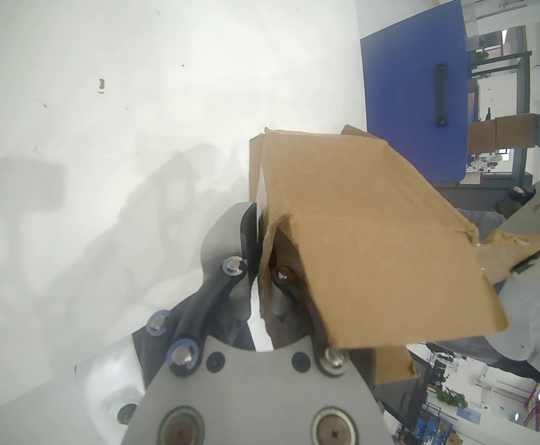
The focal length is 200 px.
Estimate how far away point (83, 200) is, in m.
0.153
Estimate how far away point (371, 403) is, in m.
0.051
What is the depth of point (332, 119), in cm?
37.9
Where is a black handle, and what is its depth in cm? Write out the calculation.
Pixel: (441, 119)
Edges: (440, 63), (441, 126)
Size in the image = √((441 − 440)² + (126 − 63)²) = 63 px
Real size ≈ 14.1 cm
Distance = focal length × real size / size in the image = 200 × 14.1 / 63 = 44.8 cm
